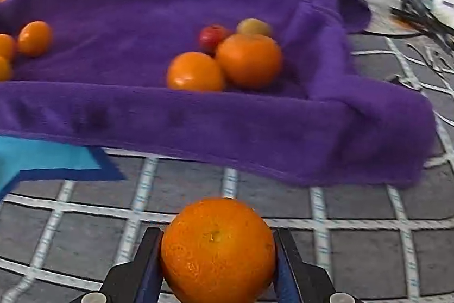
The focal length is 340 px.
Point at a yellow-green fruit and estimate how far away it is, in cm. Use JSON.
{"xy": [252, 26], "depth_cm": 23.1}
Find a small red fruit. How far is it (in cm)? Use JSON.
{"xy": [212, 36], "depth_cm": 22.9}
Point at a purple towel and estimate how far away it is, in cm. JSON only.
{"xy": [327, 124], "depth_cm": 14.6}
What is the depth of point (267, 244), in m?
0.104
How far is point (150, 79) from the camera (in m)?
0.218
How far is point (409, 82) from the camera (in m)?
0.210
